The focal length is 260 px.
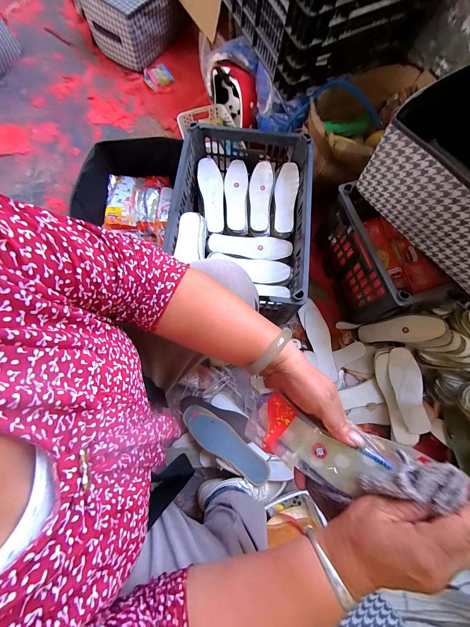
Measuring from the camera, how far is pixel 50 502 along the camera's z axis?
184 millimetres

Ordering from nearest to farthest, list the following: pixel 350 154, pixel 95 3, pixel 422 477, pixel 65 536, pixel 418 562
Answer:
pixel 65 536 → pixel 418 562 → pixel 422 477 → pixel 350 154 → pixel 95 3

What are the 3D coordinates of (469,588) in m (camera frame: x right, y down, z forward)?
(0.481, 0.564, 0.529)

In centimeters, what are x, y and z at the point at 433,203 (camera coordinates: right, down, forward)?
(39.2, -21.8, 51.0)

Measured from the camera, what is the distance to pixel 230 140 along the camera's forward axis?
727 mm

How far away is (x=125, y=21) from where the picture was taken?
1057 millimetres

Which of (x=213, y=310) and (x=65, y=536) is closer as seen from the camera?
(x=65, y=536)

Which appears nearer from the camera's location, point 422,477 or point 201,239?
point 422,477

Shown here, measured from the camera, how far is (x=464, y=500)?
20.7 cm

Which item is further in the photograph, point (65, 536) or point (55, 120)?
point (55, 120)

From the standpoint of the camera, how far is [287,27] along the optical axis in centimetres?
58.0

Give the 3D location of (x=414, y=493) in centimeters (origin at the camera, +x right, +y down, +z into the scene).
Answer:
(15.2, 15.2, 21.8)

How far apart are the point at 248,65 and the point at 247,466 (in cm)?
125.2

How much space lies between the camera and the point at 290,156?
0.76 m

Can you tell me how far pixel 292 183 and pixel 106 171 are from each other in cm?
64.8

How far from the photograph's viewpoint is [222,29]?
3.026 ft

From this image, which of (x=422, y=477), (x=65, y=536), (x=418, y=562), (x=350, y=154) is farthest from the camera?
(x=350, y=154)

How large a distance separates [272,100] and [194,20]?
743 mm

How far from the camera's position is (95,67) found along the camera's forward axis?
1228 mm

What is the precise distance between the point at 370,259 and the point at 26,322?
68.5 cm

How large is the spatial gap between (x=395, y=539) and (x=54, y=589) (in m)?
0.25

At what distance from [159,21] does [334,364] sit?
1.56 meters

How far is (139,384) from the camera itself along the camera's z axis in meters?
0.30
